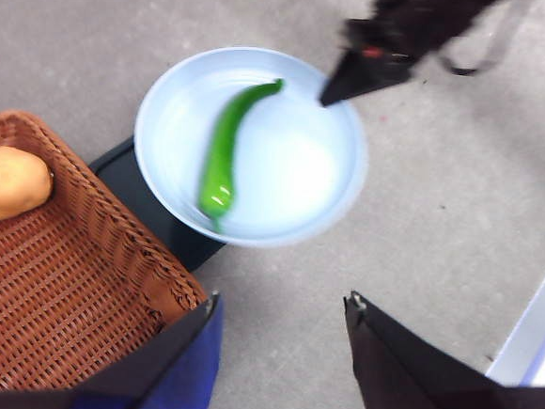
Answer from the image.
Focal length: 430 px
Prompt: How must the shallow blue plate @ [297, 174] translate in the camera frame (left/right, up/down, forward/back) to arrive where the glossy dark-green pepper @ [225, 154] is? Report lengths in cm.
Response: 6 centimeters left, then 1 centimeter up, then 2 centimeters back

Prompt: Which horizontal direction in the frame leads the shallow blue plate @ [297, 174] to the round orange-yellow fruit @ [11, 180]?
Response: Left

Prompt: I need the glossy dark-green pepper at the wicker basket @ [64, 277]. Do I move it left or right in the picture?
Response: Left

